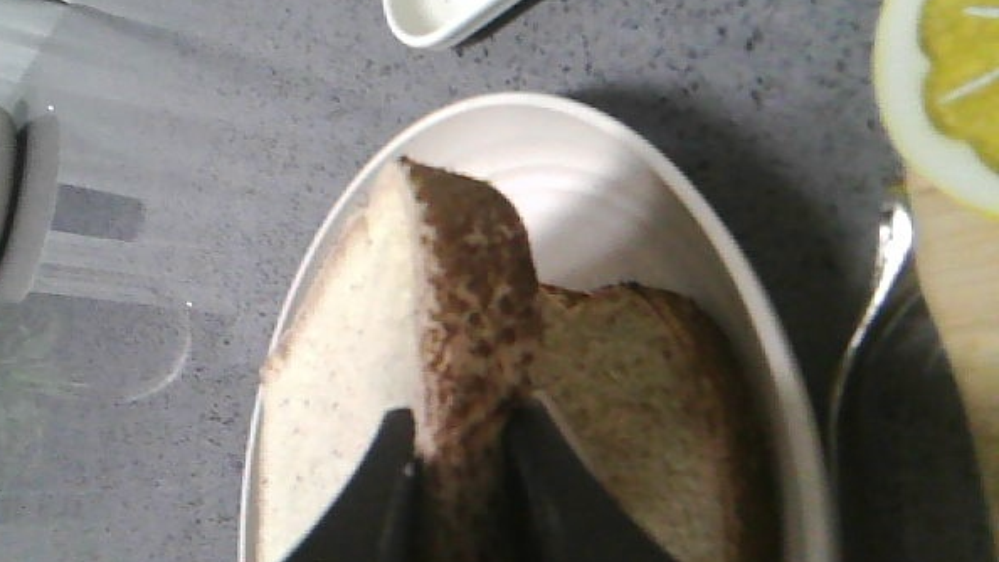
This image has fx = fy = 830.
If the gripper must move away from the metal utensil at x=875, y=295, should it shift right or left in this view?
left
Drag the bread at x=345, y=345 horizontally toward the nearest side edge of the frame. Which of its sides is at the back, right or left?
right
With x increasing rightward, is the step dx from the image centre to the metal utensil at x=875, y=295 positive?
yes
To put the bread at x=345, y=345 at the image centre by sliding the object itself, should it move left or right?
right
